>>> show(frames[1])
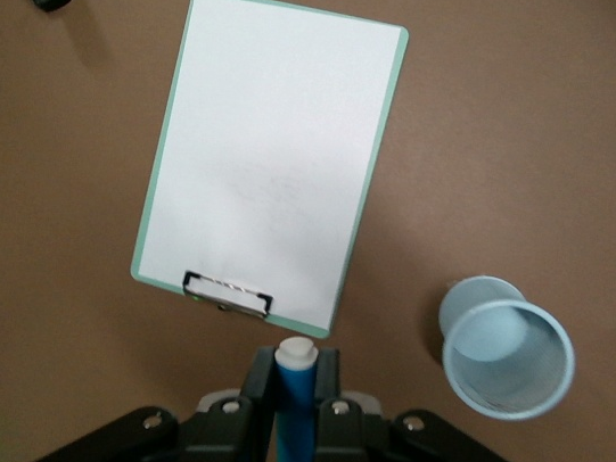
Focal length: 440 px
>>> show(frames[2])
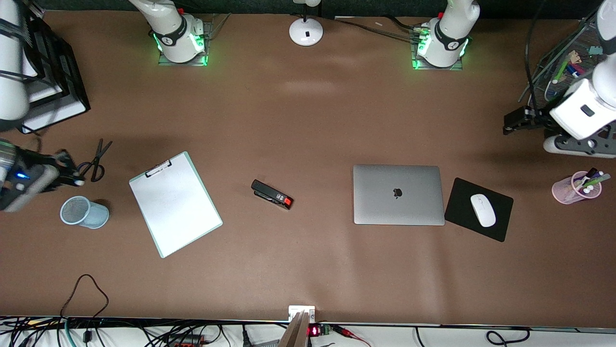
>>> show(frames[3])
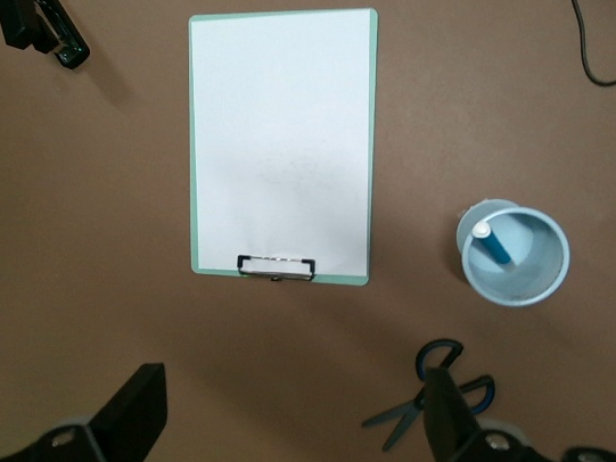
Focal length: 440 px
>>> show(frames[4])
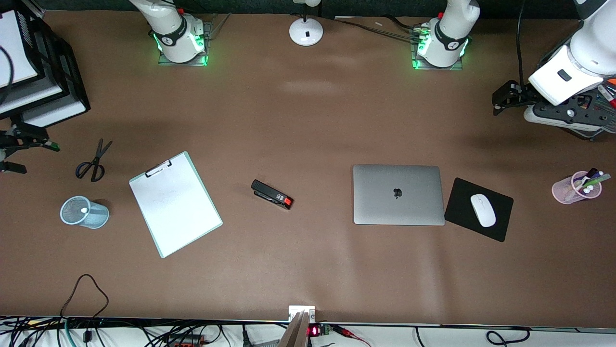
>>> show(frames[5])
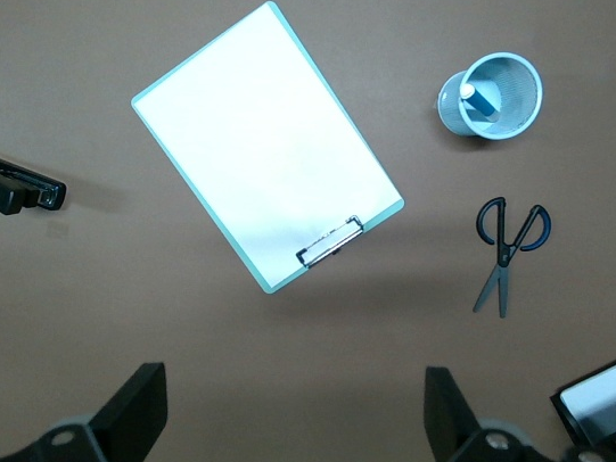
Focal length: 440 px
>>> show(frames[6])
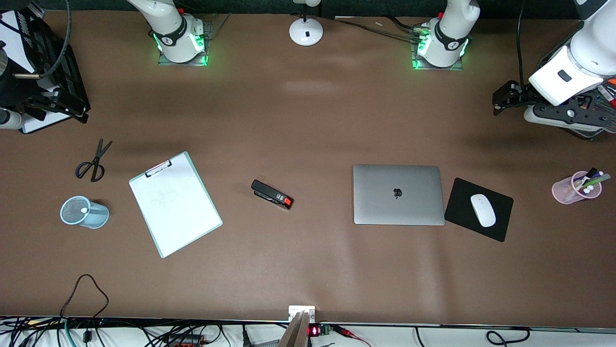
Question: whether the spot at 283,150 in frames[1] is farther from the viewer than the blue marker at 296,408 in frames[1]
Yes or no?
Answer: Yes.

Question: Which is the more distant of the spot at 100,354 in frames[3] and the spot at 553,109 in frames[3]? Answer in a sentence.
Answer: The spot at 100,354 in frames[3] is further away.

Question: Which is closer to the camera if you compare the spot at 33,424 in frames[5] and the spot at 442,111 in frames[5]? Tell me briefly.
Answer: Should be the spot at 442,111 in frames[5].

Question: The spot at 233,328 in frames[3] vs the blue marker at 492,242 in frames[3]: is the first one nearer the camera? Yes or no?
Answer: No.

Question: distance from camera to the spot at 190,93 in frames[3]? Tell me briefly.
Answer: Roughly 53.2 cm.

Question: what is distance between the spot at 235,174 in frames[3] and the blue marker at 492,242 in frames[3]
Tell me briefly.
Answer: About 29.9 cm, straight-line.

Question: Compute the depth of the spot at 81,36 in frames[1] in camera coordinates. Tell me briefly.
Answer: Roughly 47.3 cm from the viewpoint.

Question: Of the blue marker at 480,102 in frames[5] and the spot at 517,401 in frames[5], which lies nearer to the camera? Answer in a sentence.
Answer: The blue marker at 480,102 in frames[5] is closer to the camera.

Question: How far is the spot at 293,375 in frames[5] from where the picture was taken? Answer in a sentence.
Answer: It's 62.3 cm away.

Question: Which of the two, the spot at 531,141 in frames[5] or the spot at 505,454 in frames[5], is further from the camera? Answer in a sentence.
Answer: The spot at 531,141 in frames[5] is the farther one.

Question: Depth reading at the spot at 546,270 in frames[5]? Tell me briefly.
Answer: 57.6 cm from the camera.

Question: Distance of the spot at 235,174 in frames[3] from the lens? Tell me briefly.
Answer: 53.0 cm, roughly.

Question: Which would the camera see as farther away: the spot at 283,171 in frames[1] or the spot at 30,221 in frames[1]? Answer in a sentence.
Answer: My answer is the spot at 30,221 in frames[1].

